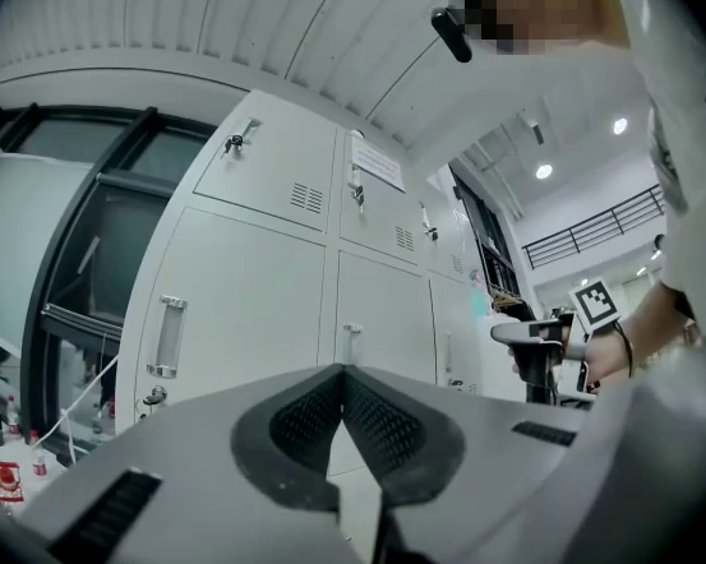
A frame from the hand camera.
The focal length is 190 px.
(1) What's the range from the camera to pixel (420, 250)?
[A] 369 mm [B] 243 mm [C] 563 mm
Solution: C
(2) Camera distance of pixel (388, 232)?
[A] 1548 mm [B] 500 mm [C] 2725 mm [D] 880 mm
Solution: B
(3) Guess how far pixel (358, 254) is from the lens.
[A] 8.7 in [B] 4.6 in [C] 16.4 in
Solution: C
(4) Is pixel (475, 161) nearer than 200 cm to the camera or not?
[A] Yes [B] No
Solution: B
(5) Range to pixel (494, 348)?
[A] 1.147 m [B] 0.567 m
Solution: B
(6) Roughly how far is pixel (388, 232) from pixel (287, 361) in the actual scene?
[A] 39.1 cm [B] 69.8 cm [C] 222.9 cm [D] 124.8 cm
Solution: A
